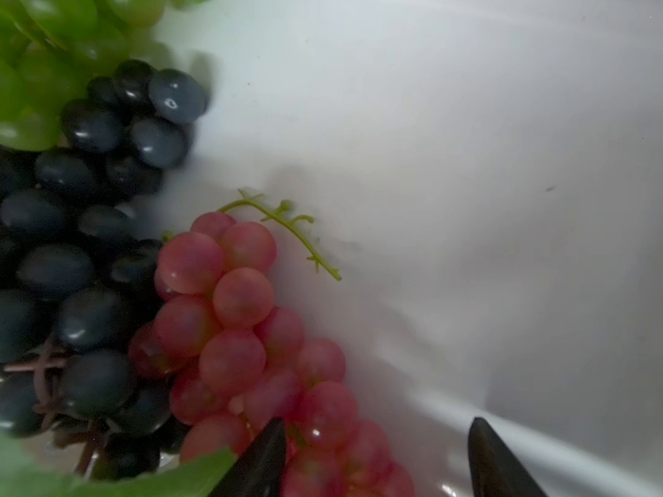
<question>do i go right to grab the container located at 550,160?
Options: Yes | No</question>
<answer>Yes</answer>
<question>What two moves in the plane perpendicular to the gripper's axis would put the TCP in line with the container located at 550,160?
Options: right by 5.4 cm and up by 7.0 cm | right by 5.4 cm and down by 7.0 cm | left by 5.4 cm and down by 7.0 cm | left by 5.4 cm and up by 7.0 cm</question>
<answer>right by 5.4 cm and up by 7.0 cm</answer>
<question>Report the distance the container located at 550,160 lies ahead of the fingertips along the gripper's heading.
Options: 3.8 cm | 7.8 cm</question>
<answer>3.8 cm</answer>
